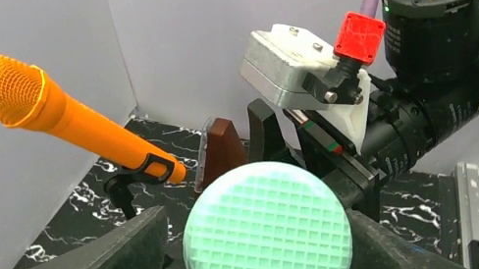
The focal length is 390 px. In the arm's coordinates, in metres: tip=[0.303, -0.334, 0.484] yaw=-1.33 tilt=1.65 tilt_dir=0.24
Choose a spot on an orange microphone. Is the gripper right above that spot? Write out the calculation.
Orange microphone: at (12, 89)
Spot straight below the gripper: below the picture
Offset right in the picture ≈ -0.169 m
Offset up in the picture ≈ 0.133 m
Picture right, in the arm's axes = (cos(yaw), sin(yaw)) = (cos(-1.33), sin(-1.33)) = (0.238, -0.971)
Picture up, in the arm's axes = (-sin(yaw), cos(yaw)) = (0.971, 0.238)
Move = offset right × picture right + offset up × picture up = -0.169 × (0.238, -0.971) + 0.133 × (0.971, 0.238) = (0.089, 0.196) m
New position = tip + move = (0.303, -0.334) + (0.089, 0.196) = (0.392, -0.138) m
Length of the move = √(0.089² + 0.196²) = 0.215 m
Lined up (within 0.02 m)? 0.215 ≥ 0.02, so no
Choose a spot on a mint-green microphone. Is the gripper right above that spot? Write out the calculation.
Mint-green microphone: at (267, 239)
Spot straight below the gripper: below the picture
Offset right in the picture ≈ 0.005 m
Offset up in the picture ≈ -0.023 m (as if seen from straight overhead; perspective puts the point's pixel above the landing spot)
Picture right, in the arm's axes = (cos(yaw), sin(yaw)) = (cos(-1.33), sin(-1.33)) = (0.238, -0.971)
Picture up, in the arm's axes = (-sin(yaw), cos(yaw)) = (0.971, 0.238)
Move = offset right × picture right + offset up × picture up = 0.005 × (0.238, -0.971) + (-0.023) × (0.971, 0.238) = (-0.021, -0.010) m
New position = tip + move = (0.303, -0.334) + (-0.021, -0.010) = (0.282, -0.344) m
Length of the move = √((-0.021)² + (-0.010)²) = 0.023 m
Lined up (within 0.02 m)? 0.023 ≥ 0.02, so no
